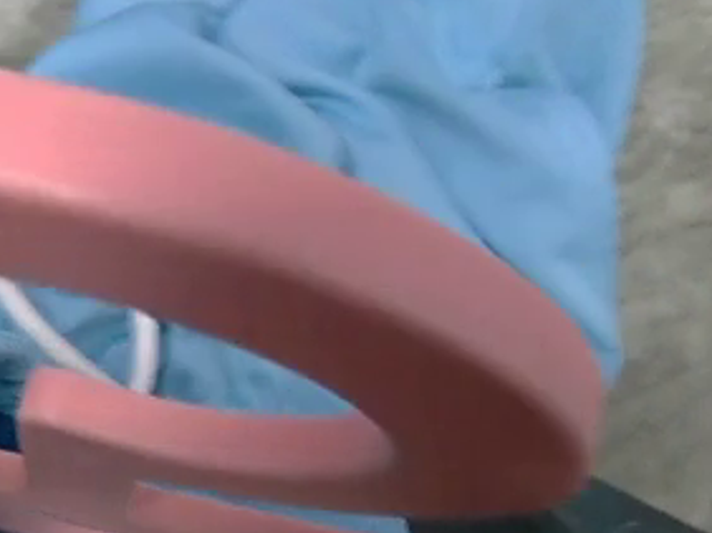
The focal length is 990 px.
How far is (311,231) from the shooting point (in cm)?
6.1

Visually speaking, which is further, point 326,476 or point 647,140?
point 647,140

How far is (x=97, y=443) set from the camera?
109 mm

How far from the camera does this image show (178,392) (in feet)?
0.93

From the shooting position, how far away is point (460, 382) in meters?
0.07

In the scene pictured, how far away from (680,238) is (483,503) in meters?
0.32

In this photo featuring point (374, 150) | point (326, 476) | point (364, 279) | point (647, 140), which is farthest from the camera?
point (647, 140)

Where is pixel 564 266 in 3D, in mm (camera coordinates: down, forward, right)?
(0, 317, 63)

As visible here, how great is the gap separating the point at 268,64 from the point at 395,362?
0.815 feet

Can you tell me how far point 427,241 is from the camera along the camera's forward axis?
0.215 ft

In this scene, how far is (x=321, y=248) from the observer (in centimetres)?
6.1

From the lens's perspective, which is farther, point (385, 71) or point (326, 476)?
point (385, 71)

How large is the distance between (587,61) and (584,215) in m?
0.05

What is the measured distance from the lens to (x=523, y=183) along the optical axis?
315 millimetres

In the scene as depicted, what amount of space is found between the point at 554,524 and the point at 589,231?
238mm

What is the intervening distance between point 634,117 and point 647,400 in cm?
10.6

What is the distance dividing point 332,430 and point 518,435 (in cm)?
2.2

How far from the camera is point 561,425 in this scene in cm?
7.6

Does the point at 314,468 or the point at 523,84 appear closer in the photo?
the point at 314,468

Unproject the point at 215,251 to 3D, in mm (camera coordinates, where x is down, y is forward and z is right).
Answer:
(-1, 60, -9)

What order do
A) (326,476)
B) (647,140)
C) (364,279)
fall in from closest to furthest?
(364,279)
(326,476)
(647,140)

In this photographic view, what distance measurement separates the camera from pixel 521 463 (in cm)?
8.3

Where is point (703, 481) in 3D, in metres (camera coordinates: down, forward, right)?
(0.078, 0.379, 0.125)
